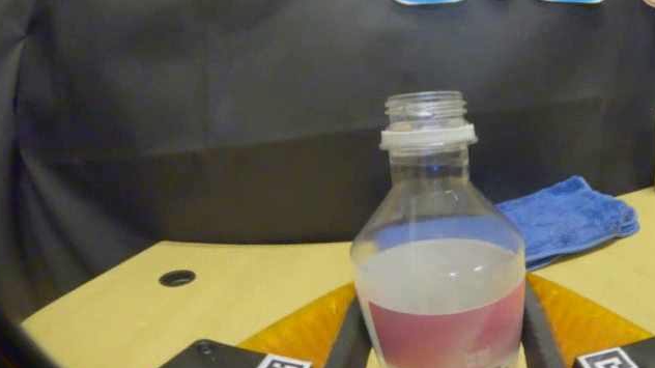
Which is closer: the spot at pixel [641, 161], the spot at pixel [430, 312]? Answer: spot at pixel [430, 312]
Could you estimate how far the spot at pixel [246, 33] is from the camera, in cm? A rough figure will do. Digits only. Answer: 39
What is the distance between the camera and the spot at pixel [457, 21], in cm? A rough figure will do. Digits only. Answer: 33
